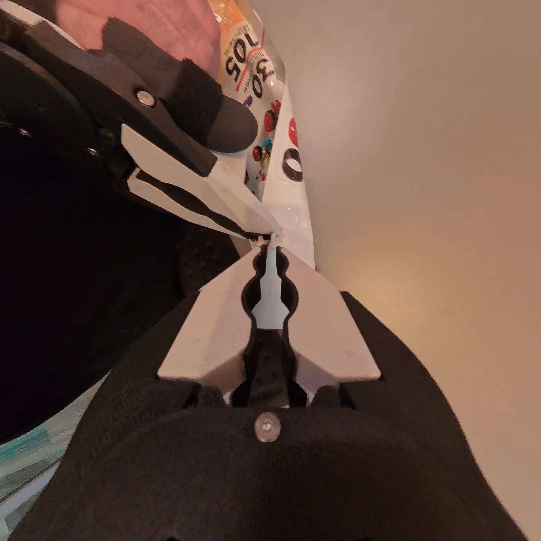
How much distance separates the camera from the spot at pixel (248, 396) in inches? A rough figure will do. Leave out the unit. 12
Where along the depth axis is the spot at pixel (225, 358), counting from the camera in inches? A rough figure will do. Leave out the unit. 3
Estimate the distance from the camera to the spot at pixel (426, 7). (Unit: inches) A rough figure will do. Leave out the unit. 10
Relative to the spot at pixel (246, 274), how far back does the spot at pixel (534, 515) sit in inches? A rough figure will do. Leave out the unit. 5
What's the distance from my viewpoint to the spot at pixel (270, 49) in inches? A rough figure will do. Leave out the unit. 6
